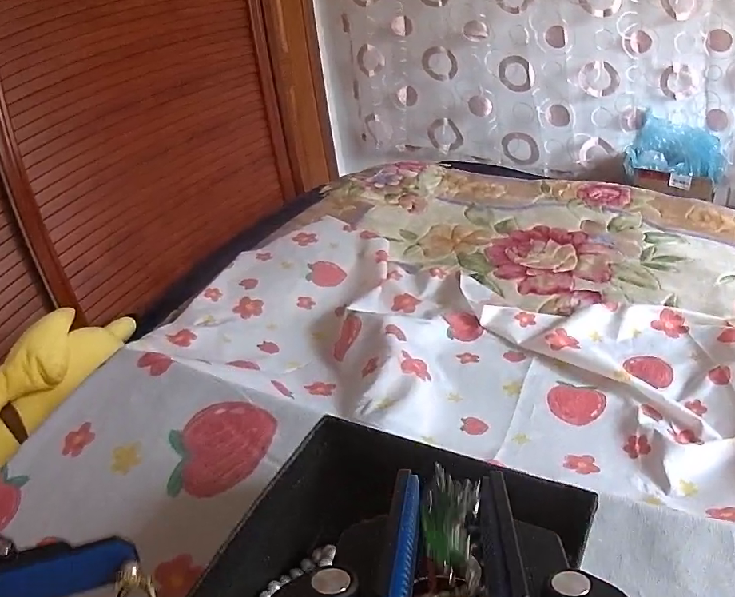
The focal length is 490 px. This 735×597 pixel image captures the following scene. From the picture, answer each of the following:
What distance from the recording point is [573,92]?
1.654m

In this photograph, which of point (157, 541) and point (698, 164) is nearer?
point (157, 541)

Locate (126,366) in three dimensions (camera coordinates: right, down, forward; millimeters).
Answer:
(-217, 53, 400)

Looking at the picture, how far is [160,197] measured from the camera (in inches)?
38.92

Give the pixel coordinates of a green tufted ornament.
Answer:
(444, 519)

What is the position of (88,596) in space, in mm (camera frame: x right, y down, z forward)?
(-174, 162, 216)

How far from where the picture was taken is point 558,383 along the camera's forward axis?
0.629 metres

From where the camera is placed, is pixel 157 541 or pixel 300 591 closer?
pixel 300 591

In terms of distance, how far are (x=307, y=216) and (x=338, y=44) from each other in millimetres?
1280

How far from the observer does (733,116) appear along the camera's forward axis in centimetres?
134.8

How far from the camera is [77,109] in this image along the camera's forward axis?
2.511ft

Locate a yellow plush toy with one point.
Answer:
[21, 395]

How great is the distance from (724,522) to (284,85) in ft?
4.307

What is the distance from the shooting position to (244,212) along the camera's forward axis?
121.6cm

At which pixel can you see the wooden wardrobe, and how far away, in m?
(77, 91), 0.754 m

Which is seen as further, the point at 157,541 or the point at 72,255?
the point at 72,255

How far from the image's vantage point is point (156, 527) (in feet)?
0.829

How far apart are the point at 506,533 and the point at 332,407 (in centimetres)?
55.0

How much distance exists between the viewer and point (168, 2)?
86.6 cm

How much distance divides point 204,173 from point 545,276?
78.3 centimetres
